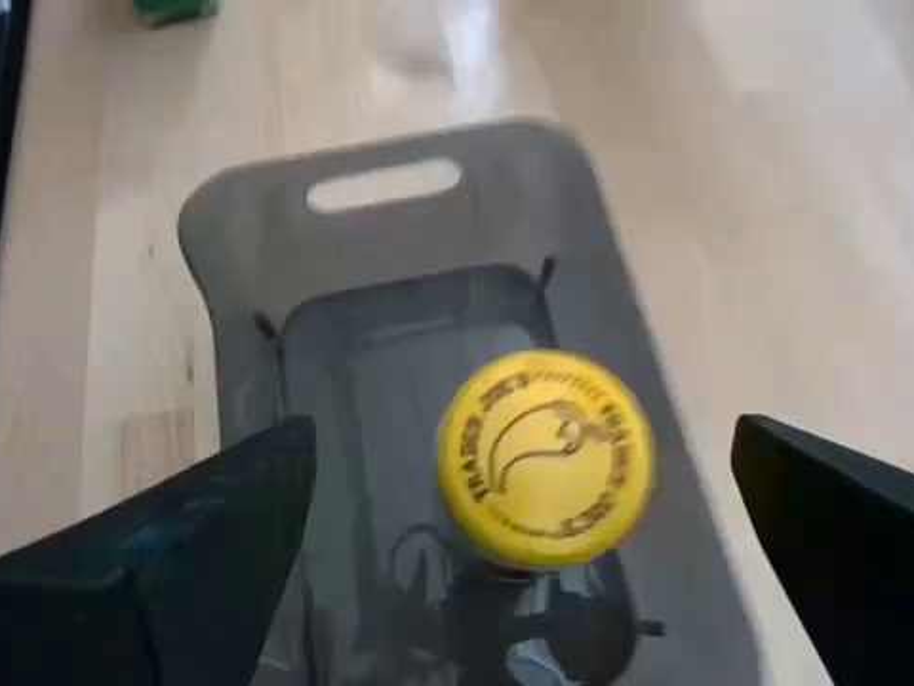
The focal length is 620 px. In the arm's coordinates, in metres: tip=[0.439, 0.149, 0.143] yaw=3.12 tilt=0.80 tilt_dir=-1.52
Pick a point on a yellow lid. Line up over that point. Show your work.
Yellow lid: pixel (547, 469)
Where the gripper would land: (524, 476)
Error right in the image: about 0.005 m
Error up in the image: about 0.002 m
Image right, in the arm's axes = (cos(yaw), sin(yaw)) = (cos(3.12), sin(3.12)) = (-1.000, 0.022)
Image up, in the arm's axes = (-sin(yaw), cos(yaw)) = (-0.022, -1.000)
Move = error right * image right + error up * image up = 0.005 * (-1.000, 0.022) + 0.002 * (-0.022, -1.000) = (-0.005, -0.002) m
New position = tip + move = (0.439, 0.149) + (-0.005, -0.002) = (0.434, 0.147) m
Length of the move = sqrt((-0.005)^2 + (-0.002)^2) = 0.005 m
Already lined up (within 0.02 m)? 0.005 < 0.02, so yes
